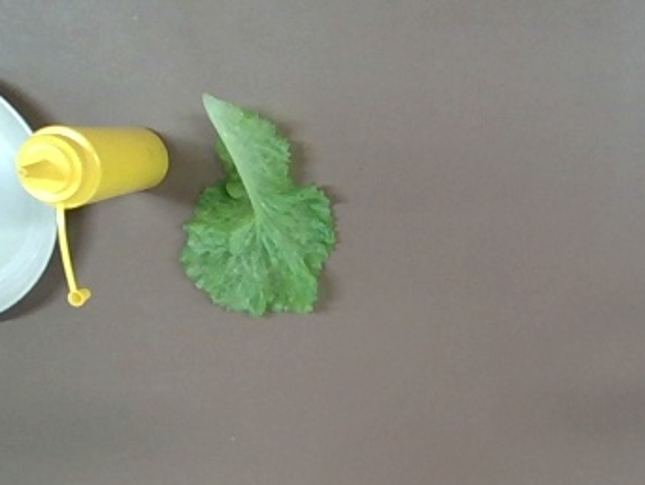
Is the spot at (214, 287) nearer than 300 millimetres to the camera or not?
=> No.
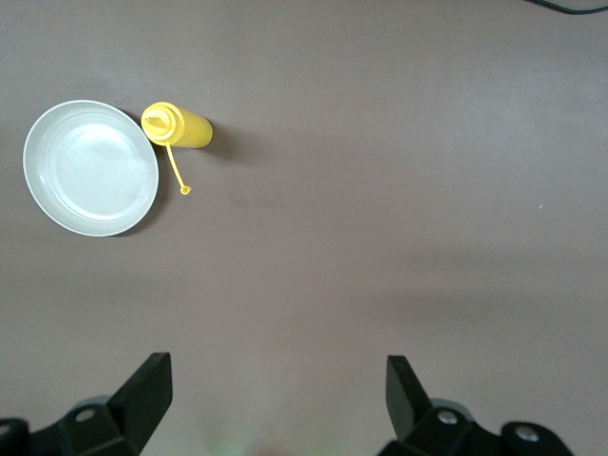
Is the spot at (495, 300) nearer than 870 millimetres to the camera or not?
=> Yes.
